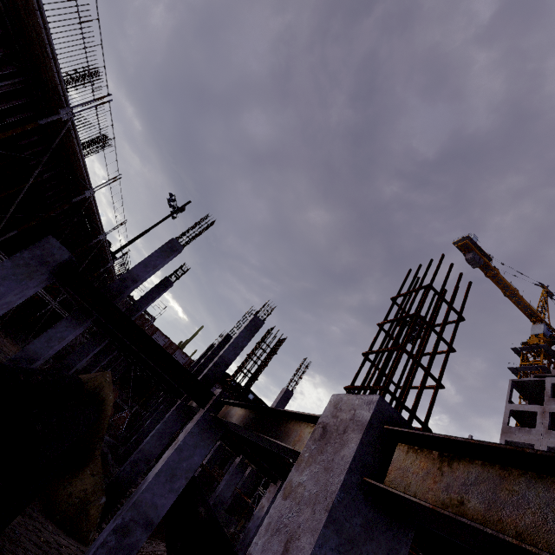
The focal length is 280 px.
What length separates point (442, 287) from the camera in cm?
284

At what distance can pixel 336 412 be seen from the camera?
227cm

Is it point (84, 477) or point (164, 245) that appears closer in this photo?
point (84, 477)

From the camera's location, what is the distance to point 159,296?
16125 mm

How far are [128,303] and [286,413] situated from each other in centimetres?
4051

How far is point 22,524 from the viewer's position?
5738mm

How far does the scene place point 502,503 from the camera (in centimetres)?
127

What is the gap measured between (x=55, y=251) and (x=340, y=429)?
6629 millimetres

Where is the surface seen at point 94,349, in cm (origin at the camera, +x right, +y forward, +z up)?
(-918, 1388, -358)

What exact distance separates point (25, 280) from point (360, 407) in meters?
6.63

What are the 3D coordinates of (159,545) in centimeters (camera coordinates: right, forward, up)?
(-448, 1057, -1022)

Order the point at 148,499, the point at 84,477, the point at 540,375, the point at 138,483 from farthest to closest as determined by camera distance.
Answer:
the point at 540,375
the point at 138,483
the point at 84,477
the point at 148,499

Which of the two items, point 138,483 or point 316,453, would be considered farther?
point 138,483

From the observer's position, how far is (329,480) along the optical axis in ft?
5.85

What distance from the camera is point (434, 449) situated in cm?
171

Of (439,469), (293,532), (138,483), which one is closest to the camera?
(439,469)

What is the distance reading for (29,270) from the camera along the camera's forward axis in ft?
18.3

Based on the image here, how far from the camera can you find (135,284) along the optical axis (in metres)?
11.0

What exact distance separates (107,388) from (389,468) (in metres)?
11.9

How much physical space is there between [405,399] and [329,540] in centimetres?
136

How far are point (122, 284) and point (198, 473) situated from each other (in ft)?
47.4

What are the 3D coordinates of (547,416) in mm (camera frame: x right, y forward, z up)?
(30222, 31047, -15572)
